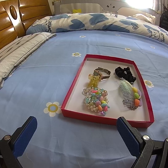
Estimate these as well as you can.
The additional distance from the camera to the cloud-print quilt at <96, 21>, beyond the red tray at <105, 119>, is 609 millimeters.
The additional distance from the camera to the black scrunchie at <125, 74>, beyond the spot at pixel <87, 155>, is 153 millimeters.
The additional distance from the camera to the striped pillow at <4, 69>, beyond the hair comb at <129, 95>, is 91 millimeters.
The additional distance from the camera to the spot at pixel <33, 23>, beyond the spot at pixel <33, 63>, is 525 millimeters.
